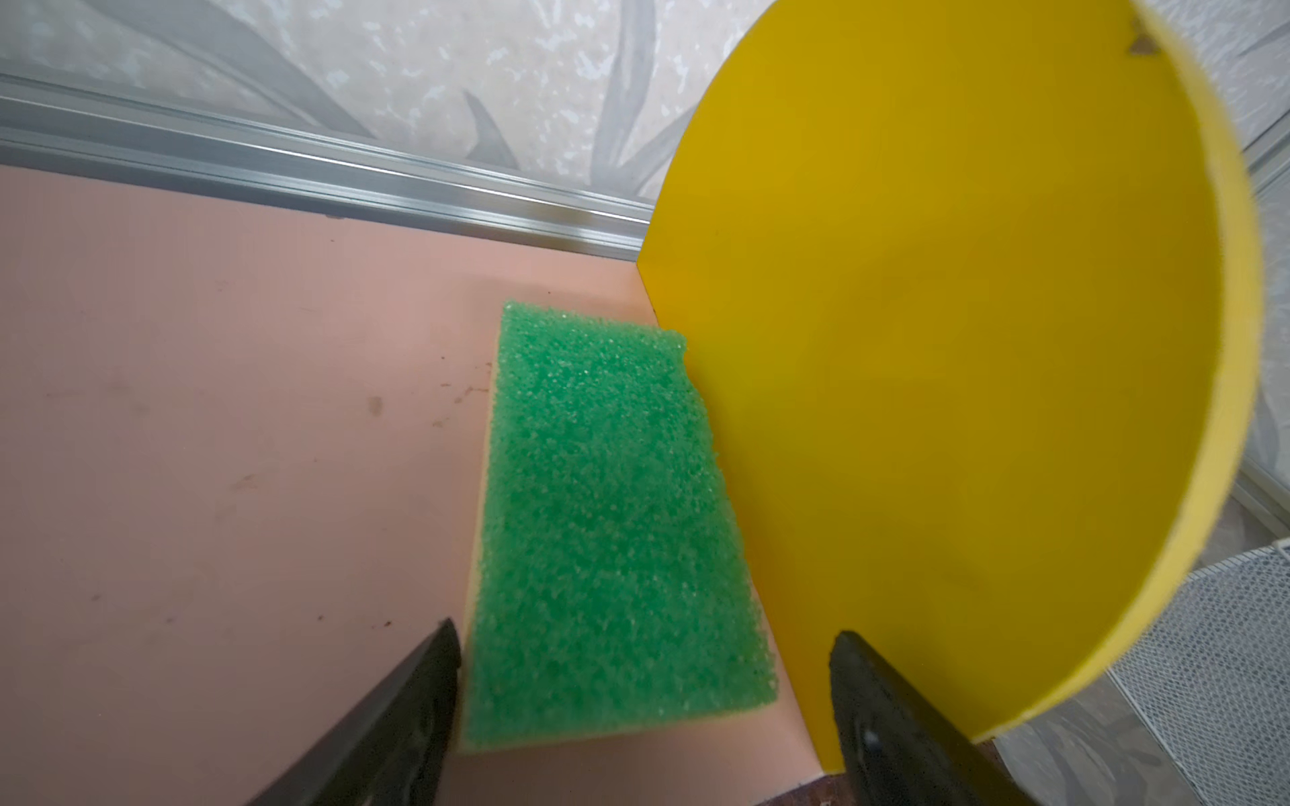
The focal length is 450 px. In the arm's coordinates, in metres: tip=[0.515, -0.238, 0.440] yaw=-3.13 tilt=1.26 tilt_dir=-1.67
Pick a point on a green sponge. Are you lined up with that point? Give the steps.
Green sponge: at (615, 633)
Spot straight below the gripper: (635, 666)
Gap right in the image ≈ -0.005 m
Gap up in the image ≈ 0.005 m
Image right, in the arm's axes = (cos(yaw), sin(yaw)) = (cos(-3.13), sin(-3.13)) = (-1.000, -0.012)
Image up, in the arm's axes = (-sin(yaw), cos(yaw)) = (0.012, -1.000)
Move = gap right · image right + gap up · image up = -0.005 · (-1.000, -0.012) + 0.005 · (0.012, -1.000) = (0.005, -0.005) m
Target = tip + move = (0.515, -0.238) + (0.005, -0.005) = (0.520, -0.243) m
Length of the move = √(0.005² + (-0.005)²) = 0.007 m
Lined up (within 0.02 m)? 0.007 < 0.02, so yes
